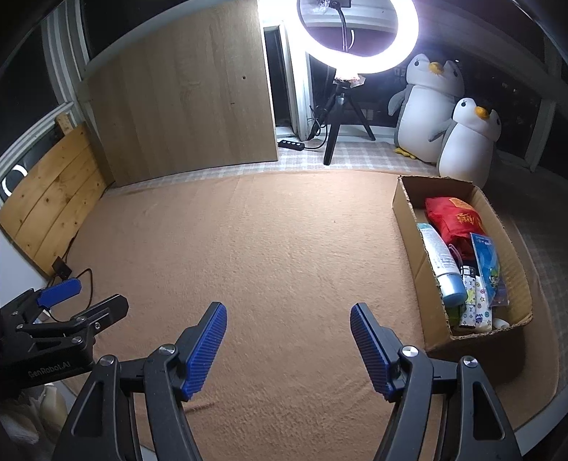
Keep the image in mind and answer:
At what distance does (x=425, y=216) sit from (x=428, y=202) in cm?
2.5

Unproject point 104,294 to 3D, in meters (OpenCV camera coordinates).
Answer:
(-0.347, 0.114, 0.314)

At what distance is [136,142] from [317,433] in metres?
0.73

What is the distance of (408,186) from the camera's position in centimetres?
32.3

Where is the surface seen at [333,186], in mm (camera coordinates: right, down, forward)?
(94, -85, 414)

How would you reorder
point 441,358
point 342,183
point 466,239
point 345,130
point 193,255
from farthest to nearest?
point 345,130 > point 342,183 > point 193,255 > point 466,239 > point 441,358

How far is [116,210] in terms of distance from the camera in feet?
1.63

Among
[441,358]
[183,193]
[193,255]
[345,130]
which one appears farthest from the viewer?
[345,130]

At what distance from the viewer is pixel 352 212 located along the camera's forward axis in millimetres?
362

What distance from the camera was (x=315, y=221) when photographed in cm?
35.8

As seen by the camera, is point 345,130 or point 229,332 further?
point 345,130

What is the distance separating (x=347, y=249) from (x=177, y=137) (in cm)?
47.9

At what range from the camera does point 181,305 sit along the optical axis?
28.7cm

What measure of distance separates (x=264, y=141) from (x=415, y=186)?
33.1 cm

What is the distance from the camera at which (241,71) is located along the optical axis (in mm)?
381

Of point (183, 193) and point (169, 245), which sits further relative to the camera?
point (183, 193)

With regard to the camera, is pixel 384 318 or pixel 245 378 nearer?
pixel 245 378

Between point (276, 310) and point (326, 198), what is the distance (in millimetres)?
217

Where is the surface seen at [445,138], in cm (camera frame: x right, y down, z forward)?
(31.9, -19.1, 33.4)

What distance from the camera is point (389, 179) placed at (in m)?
0.41

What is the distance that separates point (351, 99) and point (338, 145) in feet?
0.42

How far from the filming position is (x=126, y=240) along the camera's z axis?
0.40 meters

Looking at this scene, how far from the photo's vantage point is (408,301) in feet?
0.81
